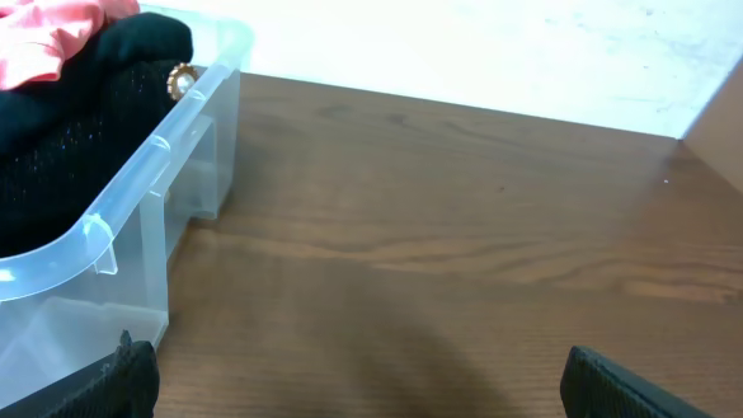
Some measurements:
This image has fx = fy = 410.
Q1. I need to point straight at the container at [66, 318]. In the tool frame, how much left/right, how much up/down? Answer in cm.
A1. 12.8 centimeters to the left; 3.9 centimeters down.

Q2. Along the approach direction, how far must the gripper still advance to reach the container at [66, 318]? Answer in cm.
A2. Approximately 7.3 centimeters.

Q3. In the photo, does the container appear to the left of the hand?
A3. Yes.

